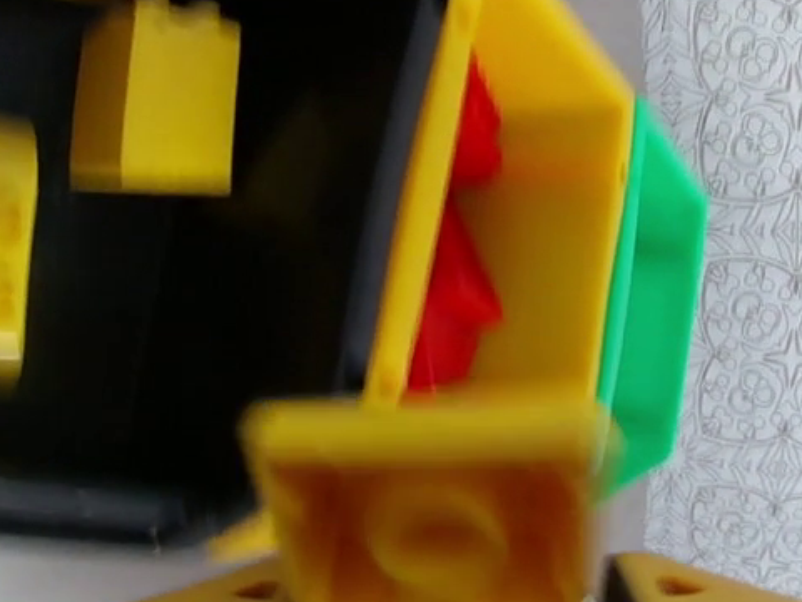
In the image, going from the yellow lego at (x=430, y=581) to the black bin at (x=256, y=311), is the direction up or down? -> up
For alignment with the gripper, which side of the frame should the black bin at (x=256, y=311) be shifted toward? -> right
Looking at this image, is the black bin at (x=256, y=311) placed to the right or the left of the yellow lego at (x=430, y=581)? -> left
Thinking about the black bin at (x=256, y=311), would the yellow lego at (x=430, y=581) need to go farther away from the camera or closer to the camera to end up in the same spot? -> farther
